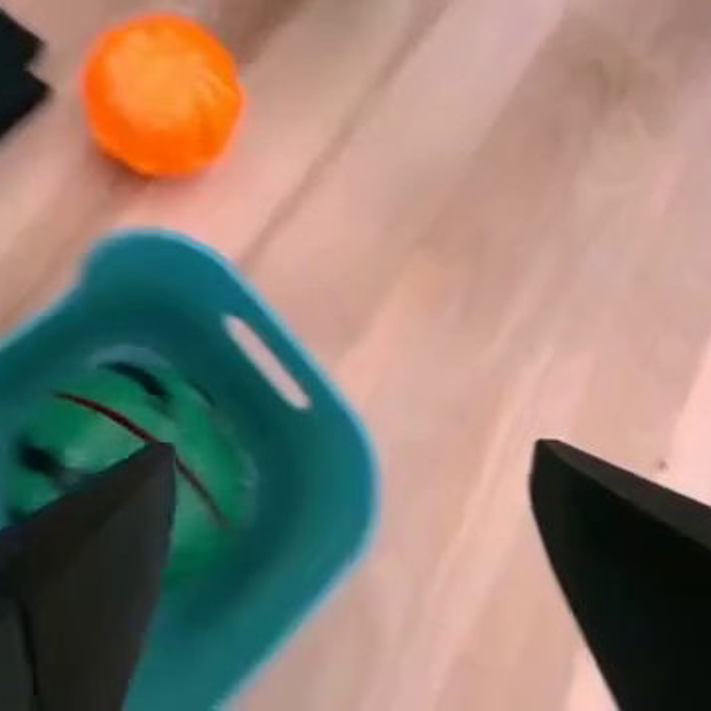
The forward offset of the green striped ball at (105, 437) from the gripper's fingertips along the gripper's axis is 4 cm.
